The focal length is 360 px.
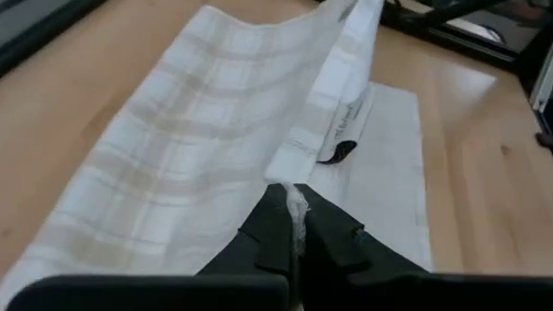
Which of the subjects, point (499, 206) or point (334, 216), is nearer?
point (334, 216)

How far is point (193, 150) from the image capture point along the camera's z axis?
0.38 metres

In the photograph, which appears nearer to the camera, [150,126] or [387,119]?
[150,126]

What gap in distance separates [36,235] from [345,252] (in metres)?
0.30

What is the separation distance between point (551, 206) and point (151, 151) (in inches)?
20.35

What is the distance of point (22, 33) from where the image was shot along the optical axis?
15.80 inches

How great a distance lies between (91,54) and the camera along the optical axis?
0.43m

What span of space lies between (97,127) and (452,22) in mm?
748

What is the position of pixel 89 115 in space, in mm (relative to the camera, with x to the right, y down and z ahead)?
(-204, -44, 374)

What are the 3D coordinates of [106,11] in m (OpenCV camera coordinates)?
(-0.248, -0.211, 0.498)

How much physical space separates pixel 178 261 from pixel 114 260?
2.06 inches

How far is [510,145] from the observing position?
1.842 feet

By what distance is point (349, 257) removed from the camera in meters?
0.07

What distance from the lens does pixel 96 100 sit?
1.278ft

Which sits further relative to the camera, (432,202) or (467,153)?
(467,153)

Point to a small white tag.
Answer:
[343,128]

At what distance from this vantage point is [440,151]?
0.50m

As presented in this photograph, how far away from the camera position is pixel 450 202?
444mm
